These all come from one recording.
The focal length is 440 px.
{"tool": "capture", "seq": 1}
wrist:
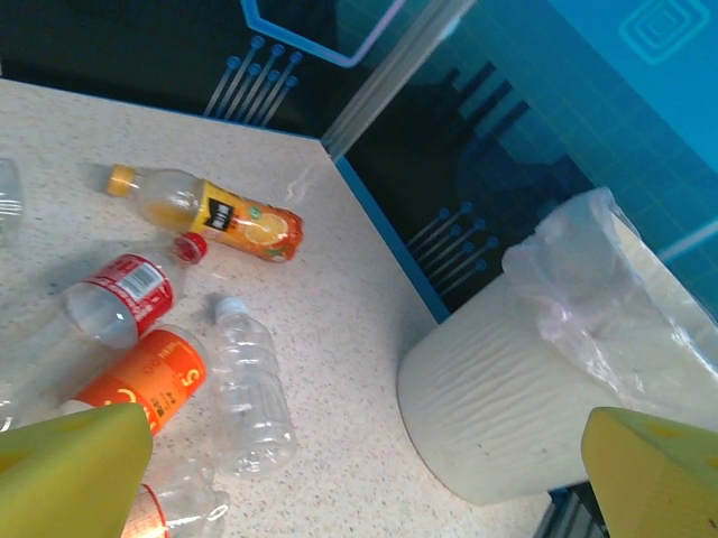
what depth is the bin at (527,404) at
Looks like 40.7 cm.
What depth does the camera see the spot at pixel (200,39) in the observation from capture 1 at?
It's 54.5 cm away.
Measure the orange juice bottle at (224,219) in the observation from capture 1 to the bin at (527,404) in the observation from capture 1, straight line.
I get 35.2 cm.
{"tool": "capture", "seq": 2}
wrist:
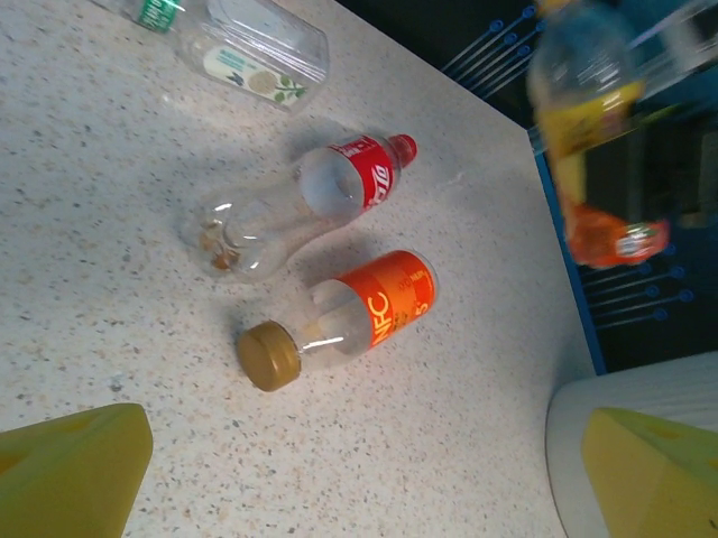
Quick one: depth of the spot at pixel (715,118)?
23.5 cm from the camera.
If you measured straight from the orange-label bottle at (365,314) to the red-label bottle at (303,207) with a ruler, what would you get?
It comes to 8.0 cm.
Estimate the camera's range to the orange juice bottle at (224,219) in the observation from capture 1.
Its depth is about 45.8 cm.
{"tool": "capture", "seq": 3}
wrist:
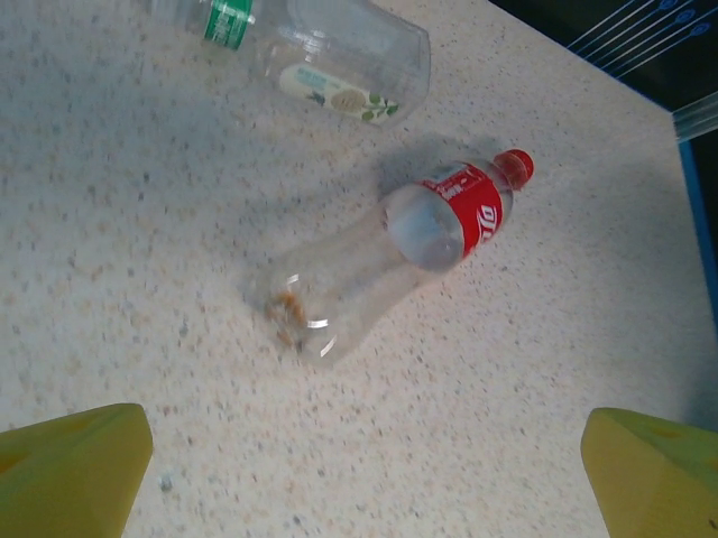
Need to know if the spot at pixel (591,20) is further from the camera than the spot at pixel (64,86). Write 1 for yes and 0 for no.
1
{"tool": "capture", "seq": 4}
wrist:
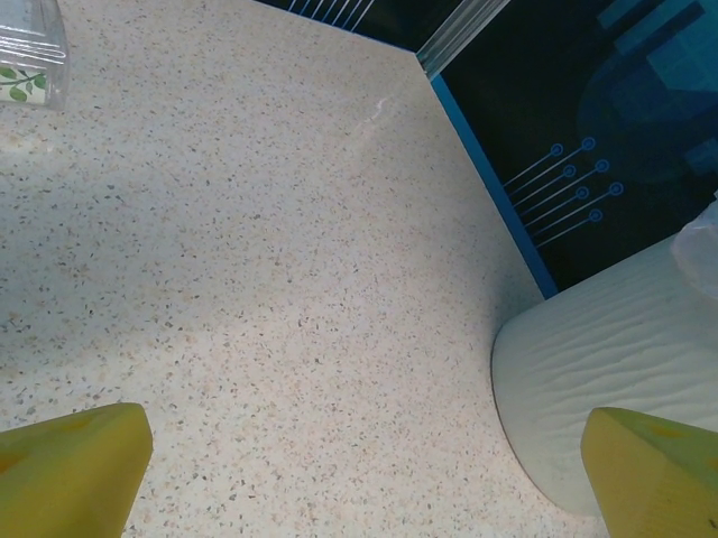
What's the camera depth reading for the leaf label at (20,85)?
Depth: 26.0 cm.
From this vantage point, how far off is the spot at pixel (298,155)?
42.8 cm from the camera.
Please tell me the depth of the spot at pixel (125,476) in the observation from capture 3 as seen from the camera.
8.5 cm, roughly.
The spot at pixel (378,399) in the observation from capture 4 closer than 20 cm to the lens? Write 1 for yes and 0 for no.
0
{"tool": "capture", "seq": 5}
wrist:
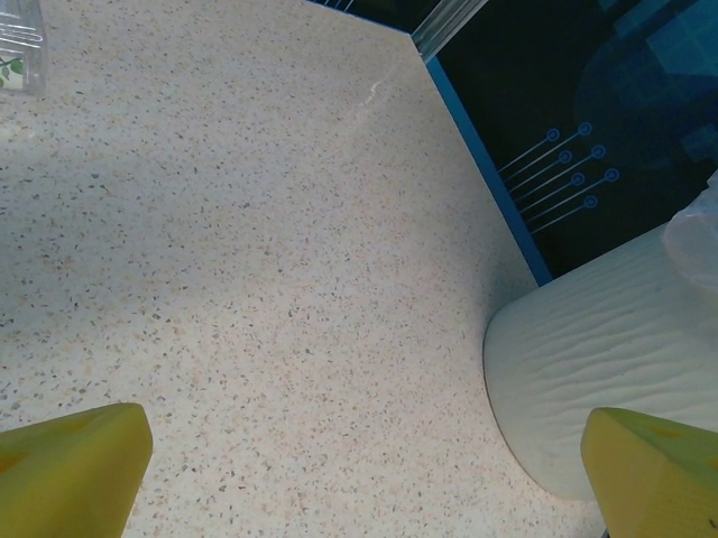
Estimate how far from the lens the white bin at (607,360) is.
About 34.9 cm from the camera.
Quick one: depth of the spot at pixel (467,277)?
Its depth is about 50.4 cm.
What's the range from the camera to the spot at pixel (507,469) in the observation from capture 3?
The depth is 31.9 cm.
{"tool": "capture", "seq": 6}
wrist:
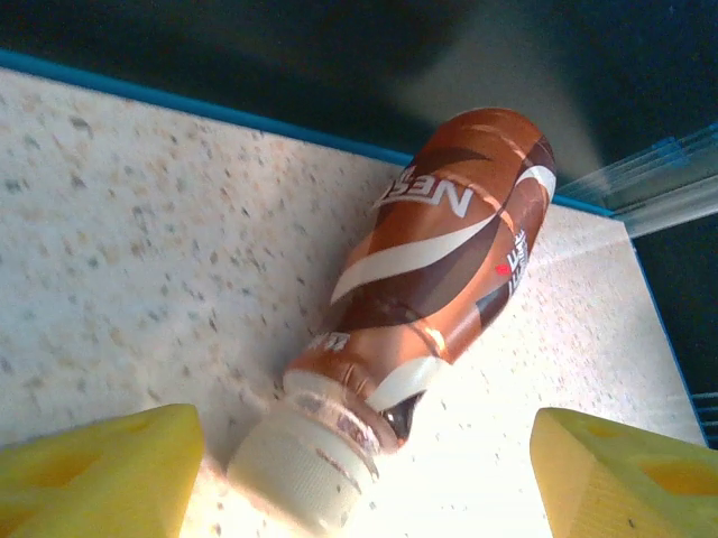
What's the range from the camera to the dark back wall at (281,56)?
Maybe 14.4 cm.
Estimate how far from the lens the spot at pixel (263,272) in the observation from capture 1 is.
Estimated at 52.0 cm.
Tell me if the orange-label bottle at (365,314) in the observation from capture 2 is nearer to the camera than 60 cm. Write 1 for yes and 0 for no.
1
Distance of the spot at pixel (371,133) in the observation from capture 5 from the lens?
Depth: 50.8 cm.
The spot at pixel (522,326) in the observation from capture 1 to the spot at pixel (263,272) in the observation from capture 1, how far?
About 29.3 cm, straight-line.
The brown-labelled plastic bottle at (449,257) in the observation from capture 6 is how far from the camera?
Somewhere near 12.7 cm.
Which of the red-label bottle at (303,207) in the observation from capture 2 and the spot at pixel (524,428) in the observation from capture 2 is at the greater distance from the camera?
It's the spot at pixel (524,428) in the observation from capture 2.
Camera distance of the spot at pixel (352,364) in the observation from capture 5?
35.5 cm.
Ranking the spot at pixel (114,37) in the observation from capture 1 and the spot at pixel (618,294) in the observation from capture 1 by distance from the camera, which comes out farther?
Probably the spot at pixel (114,37) in the observation from capture 1.
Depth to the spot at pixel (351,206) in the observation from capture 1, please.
Estimated at 75.1 cm.
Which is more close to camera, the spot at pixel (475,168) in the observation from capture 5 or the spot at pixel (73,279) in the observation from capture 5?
Should be the spot at pixel (73,279) in the observation from capture 5.
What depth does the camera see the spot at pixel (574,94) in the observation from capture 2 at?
I'd estimate 29.8 cm.
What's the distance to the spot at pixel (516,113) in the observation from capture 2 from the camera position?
Roughly 76.5 cm.
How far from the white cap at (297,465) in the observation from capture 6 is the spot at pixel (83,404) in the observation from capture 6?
They're about 4.8 cm apart.
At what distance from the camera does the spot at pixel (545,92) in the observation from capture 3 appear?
About 46.0 cm.
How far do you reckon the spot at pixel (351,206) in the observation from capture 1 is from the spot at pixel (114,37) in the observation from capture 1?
Best guess: 40.3 cm.
